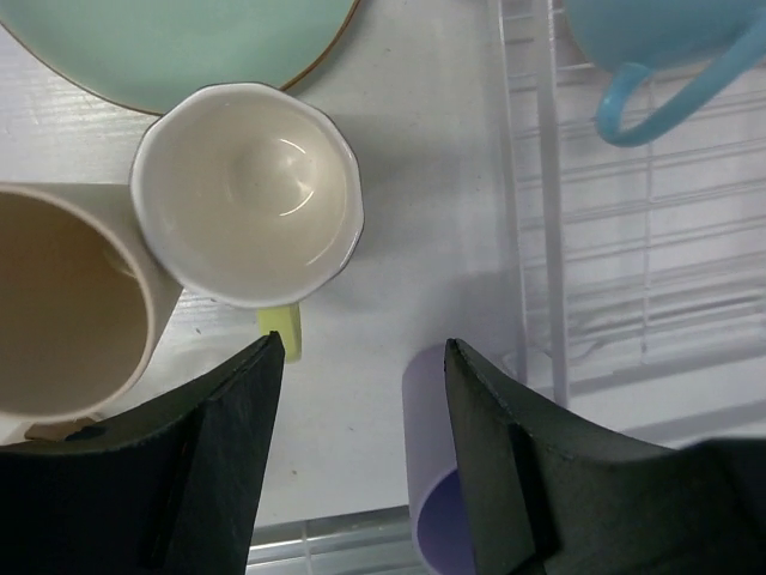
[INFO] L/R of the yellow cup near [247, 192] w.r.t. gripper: left
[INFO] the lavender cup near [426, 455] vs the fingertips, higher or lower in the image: lower
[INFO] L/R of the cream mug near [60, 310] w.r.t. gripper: left
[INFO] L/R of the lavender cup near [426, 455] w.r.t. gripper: right
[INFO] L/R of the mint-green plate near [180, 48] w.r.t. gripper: left
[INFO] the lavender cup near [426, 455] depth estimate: 23 cm
